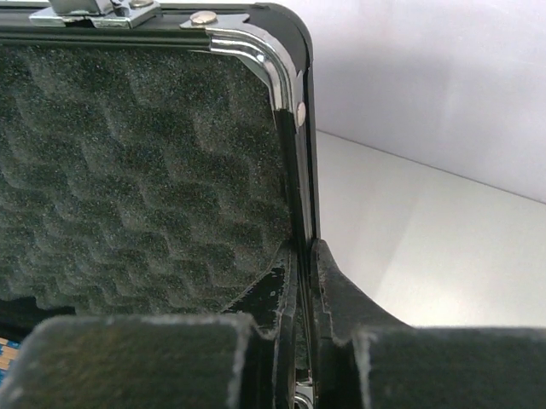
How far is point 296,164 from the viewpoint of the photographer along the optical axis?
0.110 m

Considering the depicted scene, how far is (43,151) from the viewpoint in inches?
6.24

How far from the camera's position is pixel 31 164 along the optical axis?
0.549ft

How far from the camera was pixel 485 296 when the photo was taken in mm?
249

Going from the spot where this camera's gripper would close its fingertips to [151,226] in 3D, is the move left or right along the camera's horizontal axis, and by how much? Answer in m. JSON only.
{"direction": "left", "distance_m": 0.068}

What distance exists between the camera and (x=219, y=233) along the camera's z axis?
16.2 centimetres

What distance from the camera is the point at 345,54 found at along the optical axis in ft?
0.903

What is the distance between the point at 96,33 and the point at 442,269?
257mm

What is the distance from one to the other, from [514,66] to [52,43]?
9.28 inches

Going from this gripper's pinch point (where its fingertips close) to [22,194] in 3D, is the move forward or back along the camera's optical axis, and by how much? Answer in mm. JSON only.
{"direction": "forward", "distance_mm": 38}

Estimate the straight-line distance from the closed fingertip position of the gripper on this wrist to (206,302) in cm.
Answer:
8.4

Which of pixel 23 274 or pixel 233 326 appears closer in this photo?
pixel 233 326

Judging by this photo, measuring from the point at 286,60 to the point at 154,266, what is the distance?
0.459 feet

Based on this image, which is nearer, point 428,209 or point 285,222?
point 285,222

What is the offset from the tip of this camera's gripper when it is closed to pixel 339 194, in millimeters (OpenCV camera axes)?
(46, -26, 173)

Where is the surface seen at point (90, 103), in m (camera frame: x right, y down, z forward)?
(-0.062, -0.035, 0.132)

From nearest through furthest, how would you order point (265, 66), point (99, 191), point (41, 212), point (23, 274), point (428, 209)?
point (265, 66)
point (99, 191)
point (41, 212)
point (23, 274)
point (428, 209)

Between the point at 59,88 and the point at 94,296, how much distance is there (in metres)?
0.157

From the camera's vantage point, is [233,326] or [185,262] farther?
[185,262]

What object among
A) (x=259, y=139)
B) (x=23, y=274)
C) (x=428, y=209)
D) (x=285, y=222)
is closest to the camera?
(x=259, y=139)

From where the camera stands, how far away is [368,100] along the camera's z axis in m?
0.298

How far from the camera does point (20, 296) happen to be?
0.920 ft

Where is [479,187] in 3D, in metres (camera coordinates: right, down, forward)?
(0.175, -0.015, 0.296)

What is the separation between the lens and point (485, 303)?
247 mm

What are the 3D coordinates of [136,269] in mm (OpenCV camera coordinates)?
(-73, 35, 206)

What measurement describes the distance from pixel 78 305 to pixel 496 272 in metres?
0.296

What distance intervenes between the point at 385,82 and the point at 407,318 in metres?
0.177
